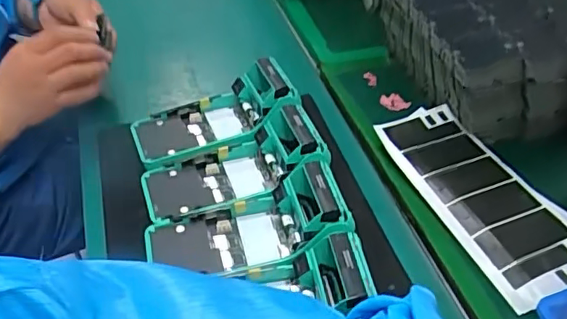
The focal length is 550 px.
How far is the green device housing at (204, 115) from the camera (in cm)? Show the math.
Endpoints: (139, 157), (289, 80)
Real span ≈ 17.5 cm
Apparent span = √((289 - 139)² + (157 - 80)²) = 169 px
Distance = focal length × real span / apparent span = 550 × 17.5 / 169 = 57.0 cm
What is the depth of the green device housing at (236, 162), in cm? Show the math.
Endpoints: (148, 215), (315, 130)
Real span ≈ 18.2 cm
Apparent span = √((315 - 148)² + (215 - 130)²) = 187 px
Distance = focal length × real span / apparent span = 550 × 18.2 / 187 = 53.5 cm
